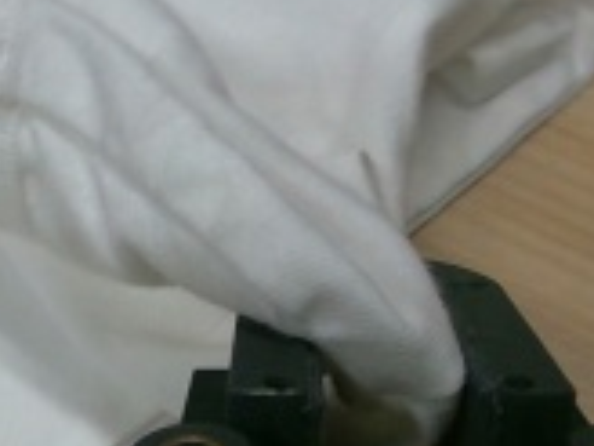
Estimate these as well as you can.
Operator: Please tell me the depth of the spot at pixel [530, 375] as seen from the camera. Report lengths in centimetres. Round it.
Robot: about 8 centimetres
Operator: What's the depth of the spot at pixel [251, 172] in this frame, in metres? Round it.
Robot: about 0.10 metres
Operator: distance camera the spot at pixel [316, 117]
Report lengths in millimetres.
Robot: about 147 millimetres
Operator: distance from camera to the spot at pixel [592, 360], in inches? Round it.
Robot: about 5 inches
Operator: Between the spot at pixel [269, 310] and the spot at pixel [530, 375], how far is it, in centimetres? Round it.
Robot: about 3 centimetres
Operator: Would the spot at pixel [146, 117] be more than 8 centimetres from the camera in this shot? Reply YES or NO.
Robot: YES
